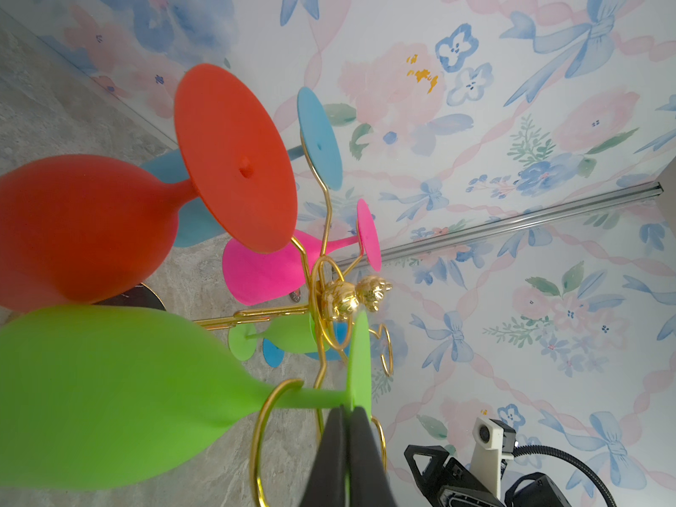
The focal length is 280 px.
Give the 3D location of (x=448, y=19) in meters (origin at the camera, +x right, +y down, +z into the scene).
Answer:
(0.148, -0.291, 0.381)

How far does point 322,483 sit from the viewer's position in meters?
0.06

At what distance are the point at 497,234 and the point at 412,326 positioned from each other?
1.264 ft

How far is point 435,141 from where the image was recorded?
0.57m

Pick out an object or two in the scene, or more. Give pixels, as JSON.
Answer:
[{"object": "gold ring", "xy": [271, 396]}]

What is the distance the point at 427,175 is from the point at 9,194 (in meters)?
0.65

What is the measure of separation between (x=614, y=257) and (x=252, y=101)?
3.281 ft

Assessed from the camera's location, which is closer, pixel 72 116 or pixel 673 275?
pixel 72 116

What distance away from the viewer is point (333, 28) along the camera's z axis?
1.243ft

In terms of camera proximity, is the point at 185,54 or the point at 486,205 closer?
the point at 185,54

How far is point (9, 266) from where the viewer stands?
139 millimetres

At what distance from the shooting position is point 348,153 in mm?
582

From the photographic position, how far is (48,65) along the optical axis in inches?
13.57

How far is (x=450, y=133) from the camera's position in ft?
1.83

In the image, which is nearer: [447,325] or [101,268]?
[101,268]

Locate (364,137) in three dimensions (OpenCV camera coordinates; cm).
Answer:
(5.1, -20.7, 54.7)

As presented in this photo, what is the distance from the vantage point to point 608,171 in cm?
69.8

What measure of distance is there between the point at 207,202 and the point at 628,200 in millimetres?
1081
